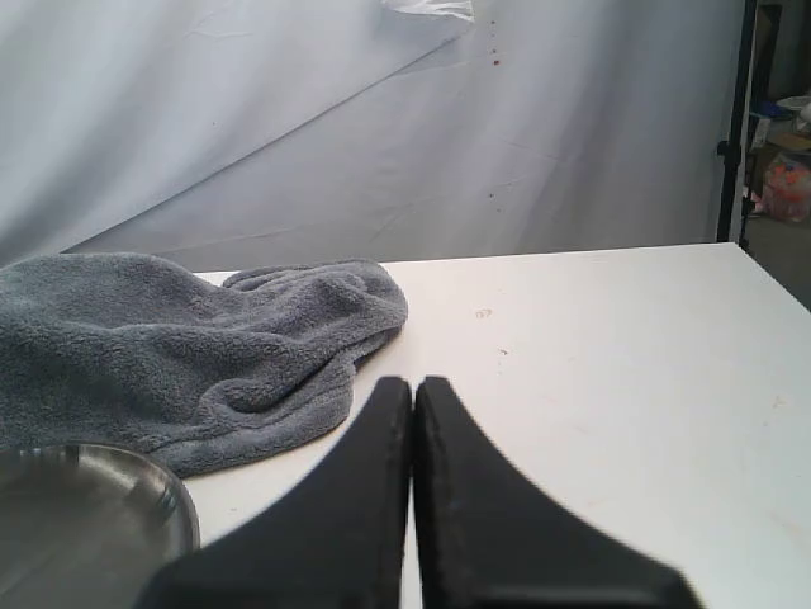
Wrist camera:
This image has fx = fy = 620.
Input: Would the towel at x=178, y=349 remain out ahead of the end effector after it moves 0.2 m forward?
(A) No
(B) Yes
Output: (B)
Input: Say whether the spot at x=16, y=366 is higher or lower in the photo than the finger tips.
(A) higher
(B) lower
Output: (A)
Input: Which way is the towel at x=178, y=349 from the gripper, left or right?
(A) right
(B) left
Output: (B)
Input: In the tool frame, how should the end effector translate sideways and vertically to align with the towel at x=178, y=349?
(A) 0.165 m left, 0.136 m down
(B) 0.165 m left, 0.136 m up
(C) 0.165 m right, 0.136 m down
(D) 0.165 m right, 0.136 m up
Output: (A)
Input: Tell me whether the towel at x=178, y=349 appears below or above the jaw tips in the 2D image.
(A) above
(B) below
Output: (A)
